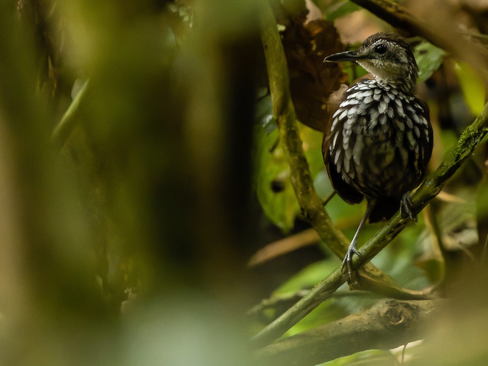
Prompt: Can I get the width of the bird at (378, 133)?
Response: Roughly 2.2 in

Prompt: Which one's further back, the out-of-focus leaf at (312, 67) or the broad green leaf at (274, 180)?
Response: The broad green leaf

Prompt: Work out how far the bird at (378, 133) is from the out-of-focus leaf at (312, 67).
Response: Roughly 2.0 in

